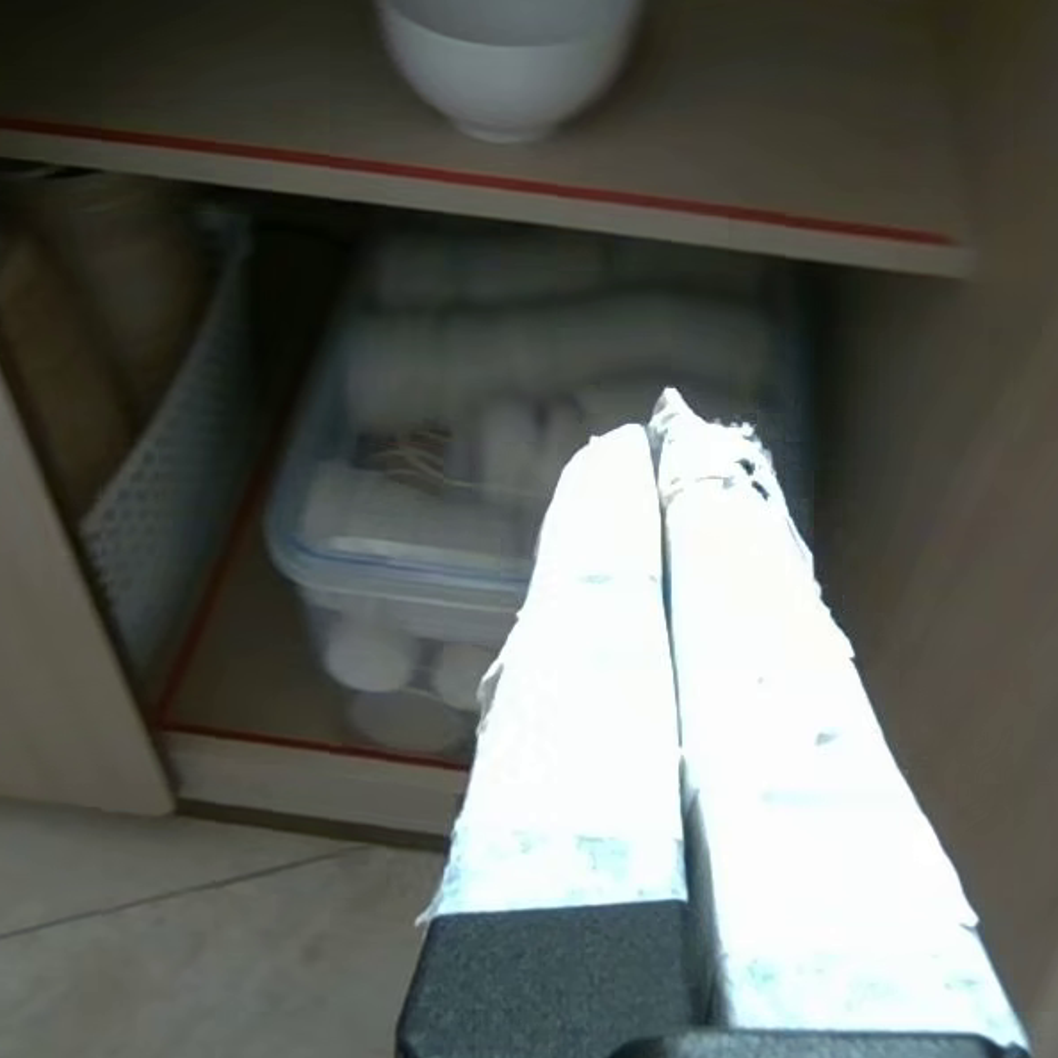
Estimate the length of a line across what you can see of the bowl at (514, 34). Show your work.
Actual size ~ 10.6 cm
Edges: (383, 34), (633, 34)
Apparent size = 633 - 383 = 250 px
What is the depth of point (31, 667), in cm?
63.8
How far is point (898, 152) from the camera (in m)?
0.550
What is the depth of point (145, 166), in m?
0.517
